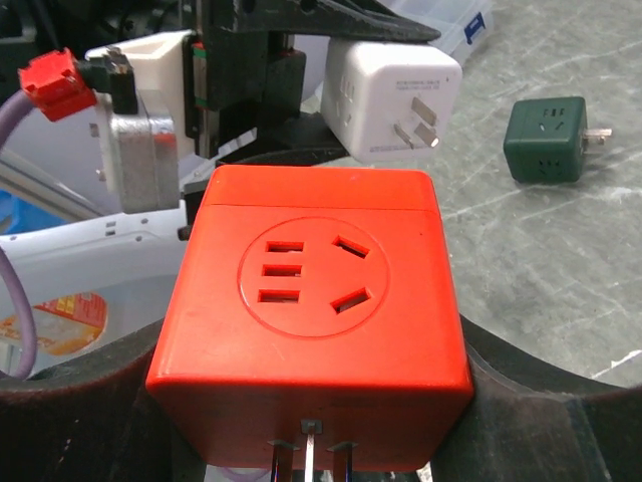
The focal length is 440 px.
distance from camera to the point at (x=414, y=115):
228 mm
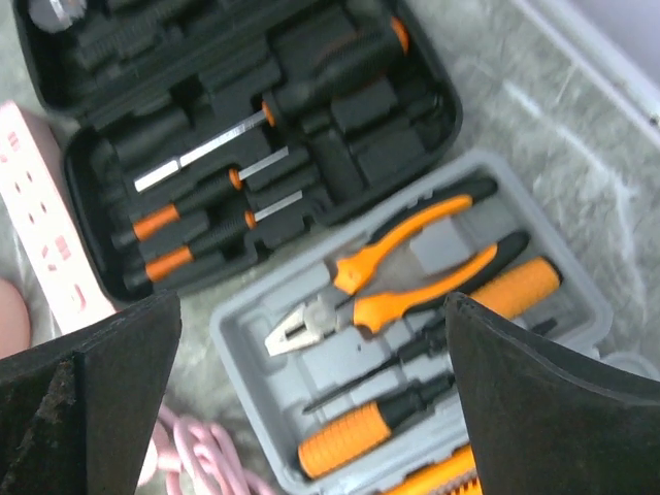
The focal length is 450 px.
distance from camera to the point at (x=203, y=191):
288 mm
